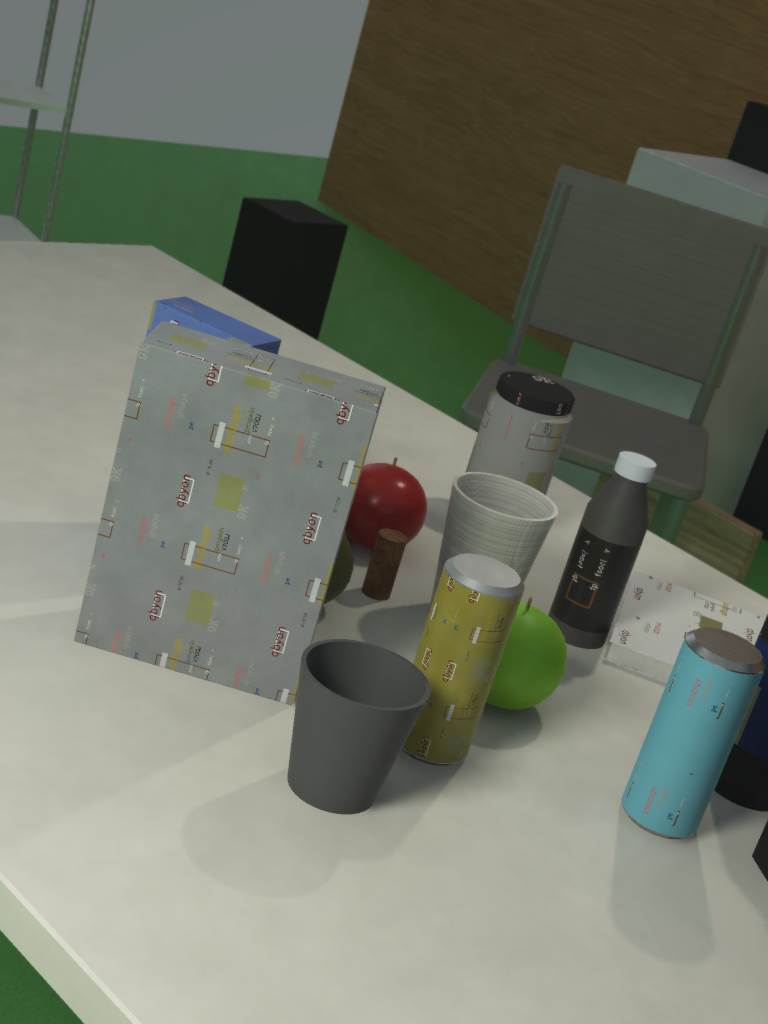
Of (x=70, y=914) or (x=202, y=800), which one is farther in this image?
(x=202, y=800)

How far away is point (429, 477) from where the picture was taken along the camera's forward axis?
4.871ft

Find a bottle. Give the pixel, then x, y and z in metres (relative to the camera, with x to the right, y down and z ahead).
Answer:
(604,554), at (0.173, 0.033, 1.191)

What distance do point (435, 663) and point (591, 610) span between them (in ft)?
0.904

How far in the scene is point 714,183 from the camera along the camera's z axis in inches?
134.27

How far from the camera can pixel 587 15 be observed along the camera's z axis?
16.096 ft

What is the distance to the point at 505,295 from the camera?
17.178ft

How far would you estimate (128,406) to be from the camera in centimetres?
95.0

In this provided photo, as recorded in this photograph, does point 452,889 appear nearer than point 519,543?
Yes

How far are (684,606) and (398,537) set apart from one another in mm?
285

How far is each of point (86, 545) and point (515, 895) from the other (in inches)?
17.54

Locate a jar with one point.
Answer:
(523,429)

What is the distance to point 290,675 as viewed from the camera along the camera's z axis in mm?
1006

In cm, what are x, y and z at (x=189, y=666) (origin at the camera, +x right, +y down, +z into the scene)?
(-12.9, 10.3, 101.1)

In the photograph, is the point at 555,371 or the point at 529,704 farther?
the point at 555,371

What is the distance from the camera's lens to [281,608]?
3.245ft

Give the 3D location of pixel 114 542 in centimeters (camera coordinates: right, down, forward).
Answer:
(-17.5, 2.0, 98.4)

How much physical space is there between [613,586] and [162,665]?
1.256 feet

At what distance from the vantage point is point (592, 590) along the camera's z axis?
3.945ft
